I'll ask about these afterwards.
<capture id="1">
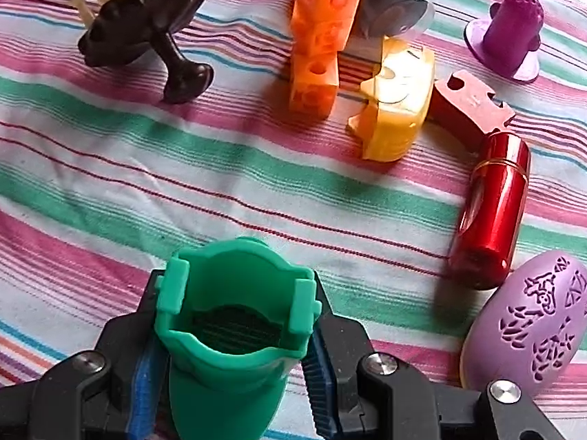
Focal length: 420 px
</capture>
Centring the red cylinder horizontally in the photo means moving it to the left.
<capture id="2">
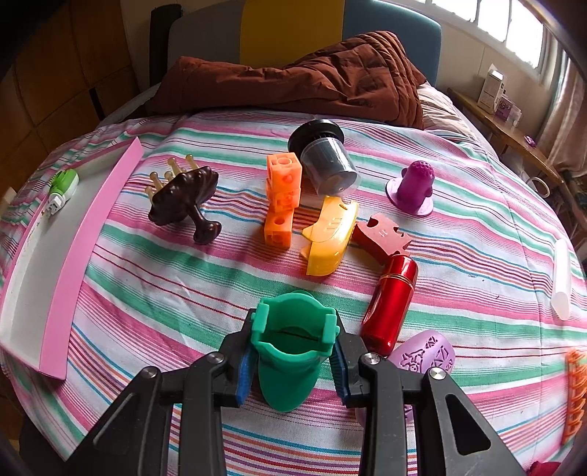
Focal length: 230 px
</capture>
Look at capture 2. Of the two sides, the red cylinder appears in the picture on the right.
